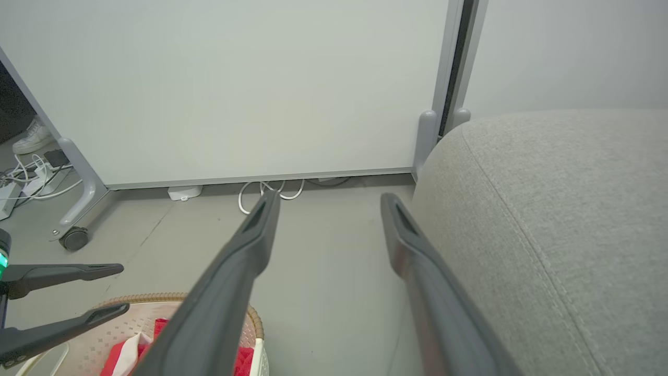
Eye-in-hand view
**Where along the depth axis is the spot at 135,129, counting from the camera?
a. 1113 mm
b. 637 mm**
b.

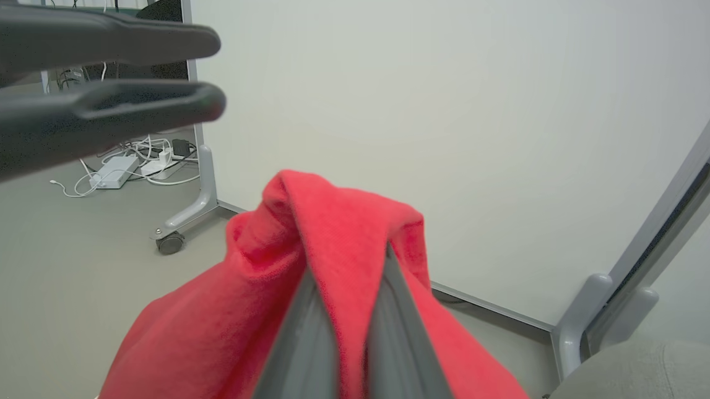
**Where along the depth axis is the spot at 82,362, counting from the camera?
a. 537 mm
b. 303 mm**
a.

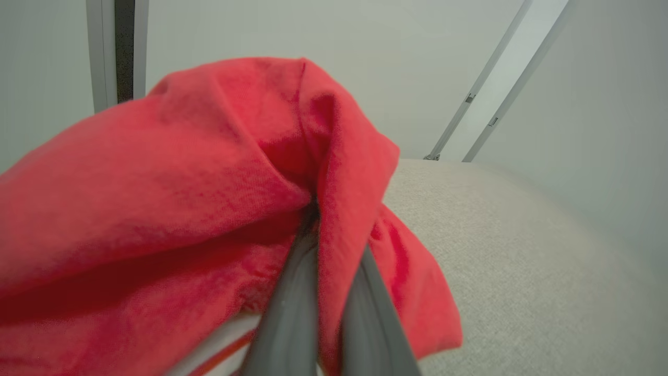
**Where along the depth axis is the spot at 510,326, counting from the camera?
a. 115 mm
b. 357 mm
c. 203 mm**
c.

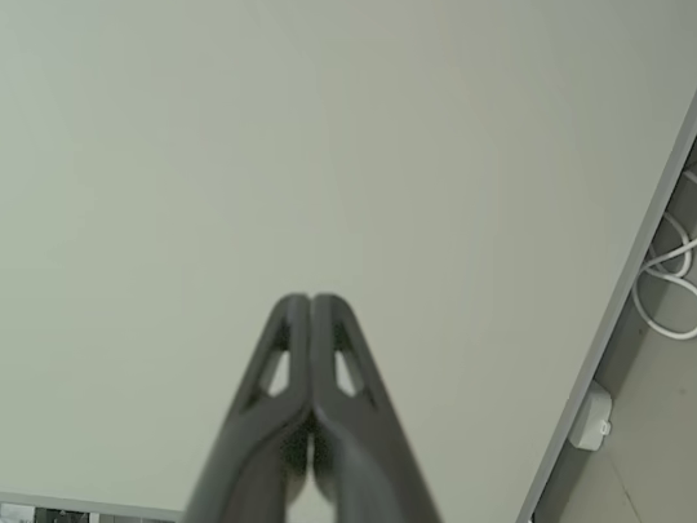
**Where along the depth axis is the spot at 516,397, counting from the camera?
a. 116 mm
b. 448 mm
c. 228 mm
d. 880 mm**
d.

